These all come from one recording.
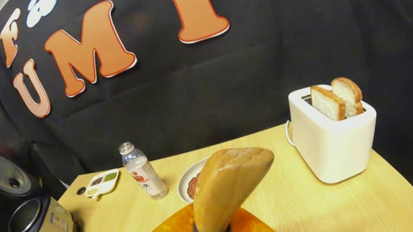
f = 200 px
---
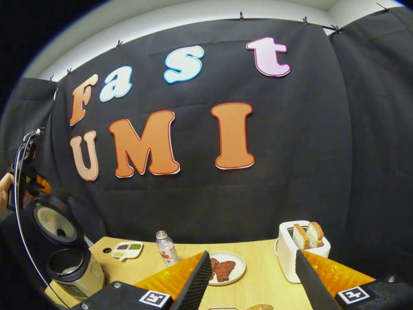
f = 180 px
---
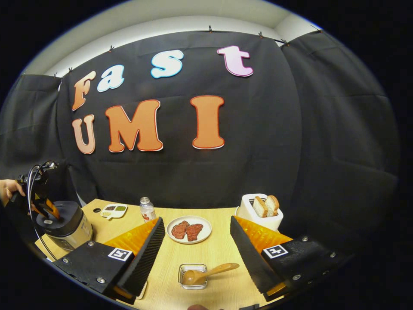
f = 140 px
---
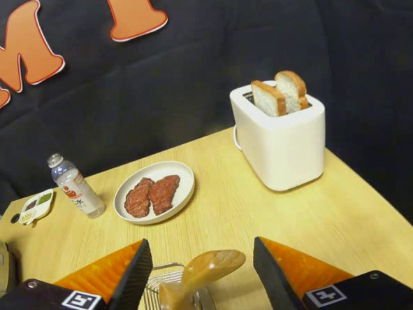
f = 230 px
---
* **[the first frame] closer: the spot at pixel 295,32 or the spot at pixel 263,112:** The spot at pixel 295,32.
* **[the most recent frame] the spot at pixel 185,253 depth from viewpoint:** 0.357 m.
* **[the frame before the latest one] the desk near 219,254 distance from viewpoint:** 0.391 m.
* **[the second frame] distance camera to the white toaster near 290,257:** 0.381 m.
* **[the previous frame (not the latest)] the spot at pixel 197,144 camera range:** 0.724 m.
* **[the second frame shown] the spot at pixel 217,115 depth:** 0.745 m.
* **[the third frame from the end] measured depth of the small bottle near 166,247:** 0.536 m.
